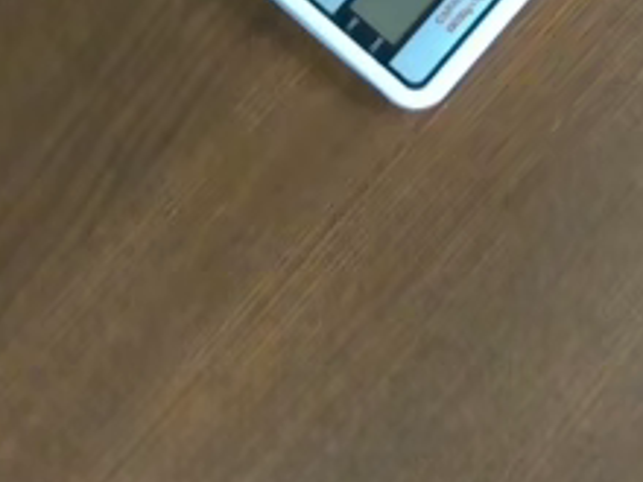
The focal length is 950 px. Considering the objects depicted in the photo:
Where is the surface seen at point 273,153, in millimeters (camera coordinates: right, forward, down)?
(-16, 331, -31)

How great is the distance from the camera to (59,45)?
13.34 inches

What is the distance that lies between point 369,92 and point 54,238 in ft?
0.39

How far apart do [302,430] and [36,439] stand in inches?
3.49

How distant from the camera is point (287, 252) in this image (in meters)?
0.33

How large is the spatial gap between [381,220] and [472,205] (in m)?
0.03

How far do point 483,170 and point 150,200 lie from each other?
115 mm

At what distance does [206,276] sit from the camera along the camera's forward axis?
331 mm

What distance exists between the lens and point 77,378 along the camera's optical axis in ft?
1.09

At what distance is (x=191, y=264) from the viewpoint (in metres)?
0.33

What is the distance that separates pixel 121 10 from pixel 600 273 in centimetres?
19.1

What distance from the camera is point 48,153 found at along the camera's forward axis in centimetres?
33.8

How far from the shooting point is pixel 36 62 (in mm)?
339

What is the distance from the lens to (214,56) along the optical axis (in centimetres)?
33.4

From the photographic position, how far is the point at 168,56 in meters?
0.34

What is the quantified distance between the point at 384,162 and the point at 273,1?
6.6 centimetres

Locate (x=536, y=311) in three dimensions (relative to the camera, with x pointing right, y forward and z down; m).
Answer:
(0.073, 0.321, 0.023)

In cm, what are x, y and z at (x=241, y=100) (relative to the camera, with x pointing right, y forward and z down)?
(-2.7, 33.2, -4.9)
